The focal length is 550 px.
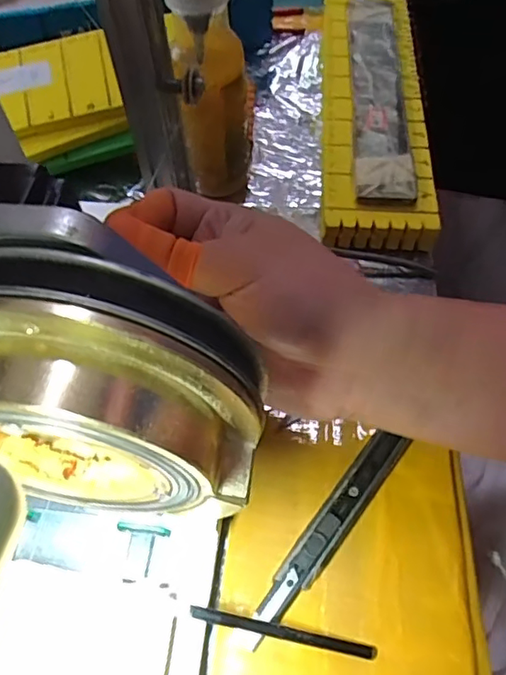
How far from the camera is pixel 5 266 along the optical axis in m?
0.14

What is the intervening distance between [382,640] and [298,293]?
0.18 meters

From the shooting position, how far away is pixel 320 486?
0.31 meters

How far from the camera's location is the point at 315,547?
0.28 m

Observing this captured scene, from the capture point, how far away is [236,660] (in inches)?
10.64

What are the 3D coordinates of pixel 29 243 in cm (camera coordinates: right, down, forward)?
(-6.0, -2.5, 14.3)

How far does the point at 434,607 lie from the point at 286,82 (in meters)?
0.47

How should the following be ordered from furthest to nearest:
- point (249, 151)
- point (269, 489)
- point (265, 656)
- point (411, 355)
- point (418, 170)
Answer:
1. point (249, 151)
2. point (418, 170)
3. point (269, 489)
4. point (265, 656)
5. point (411, 355)

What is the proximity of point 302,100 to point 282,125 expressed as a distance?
0.04m

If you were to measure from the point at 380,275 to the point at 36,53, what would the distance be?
332mm

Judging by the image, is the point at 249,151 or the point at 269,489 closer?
the point at 269,489

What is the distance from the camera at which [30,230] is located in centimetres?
14.4

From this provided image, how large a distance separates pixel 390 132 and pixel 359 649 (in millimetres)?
360

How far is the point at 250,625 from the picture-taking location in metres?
0.26

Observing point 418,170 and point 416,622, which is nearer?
point 416,622

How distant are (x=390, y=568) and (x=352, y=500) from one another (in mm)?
38

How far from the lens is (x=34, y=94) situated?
16.96 inches

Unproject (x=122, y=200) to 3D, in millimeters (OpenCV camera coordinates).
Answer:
(-111, -116, 456)

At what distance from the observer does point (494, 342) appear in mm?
254

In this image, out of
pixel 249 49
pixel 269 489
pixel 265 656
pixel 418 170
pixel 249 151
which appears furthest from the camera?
pixel 249 49

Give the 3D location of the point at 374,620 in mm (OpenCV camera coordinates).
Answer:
(60, 140, 276)

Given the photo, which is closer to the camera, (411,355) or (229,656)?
(411,355)

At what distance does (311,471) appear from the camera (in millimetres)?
318
